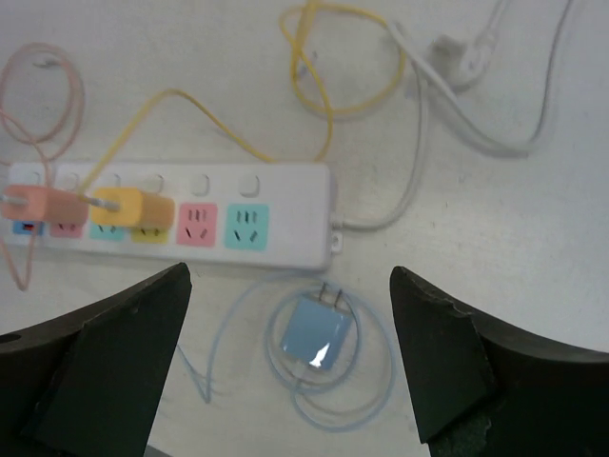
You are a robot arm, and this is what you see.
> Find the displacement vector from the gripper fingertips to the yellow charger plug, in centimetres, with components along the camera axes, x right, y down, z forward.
-10.6, -3.3, 10.8
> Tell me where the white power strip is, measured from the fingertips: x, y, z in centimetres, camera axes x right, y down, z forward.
-3.4, -3.1, 13.0
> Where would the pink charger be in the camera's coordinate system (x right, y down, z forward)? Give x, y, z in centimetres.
-19.2, -2.2, 28.0
